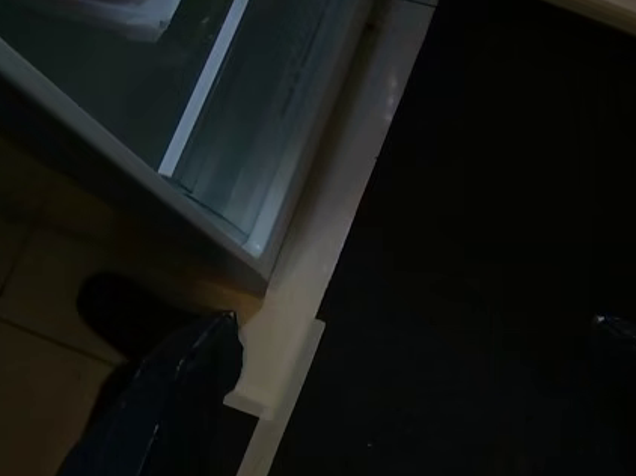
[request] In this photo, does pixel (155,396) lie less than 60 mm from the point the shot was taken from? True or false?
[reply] false
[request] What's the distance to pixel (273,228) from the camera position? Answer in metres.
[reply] roughly 0.416 m
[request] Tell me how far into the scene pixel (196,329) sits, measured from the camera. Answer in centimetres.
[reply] roughly 9.6 cm
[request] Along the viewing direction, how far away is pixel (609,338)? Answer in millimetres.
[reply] roughly 98 mm
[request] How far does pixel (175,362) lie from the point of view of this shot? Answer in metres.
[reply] roughly 0.085 m
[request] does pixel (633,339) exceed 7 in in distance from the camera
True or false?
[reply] false
